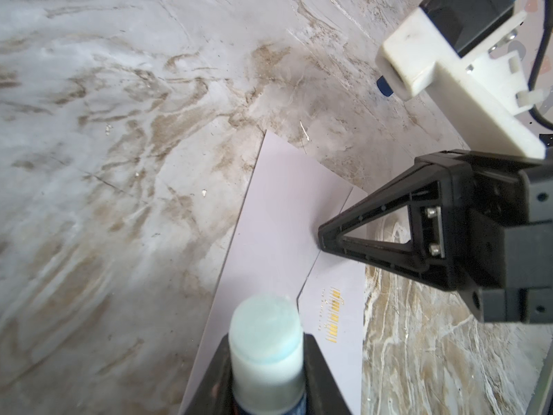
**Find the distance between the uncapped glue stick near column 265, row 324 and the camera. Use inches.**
Looks like 2.7 in.

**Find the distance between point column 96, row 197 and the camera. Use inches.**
Looks like 4.5 in.

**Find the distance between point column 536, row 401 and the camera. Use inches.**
Looks like 9.9 in.

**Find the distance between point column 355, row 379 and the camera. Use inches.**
Looks like 5.9 in.

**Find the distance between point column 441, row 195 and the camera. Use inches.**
Looks like 4.8 in.

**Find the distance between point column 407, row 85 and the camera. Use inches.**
Looks like 4.8 in.

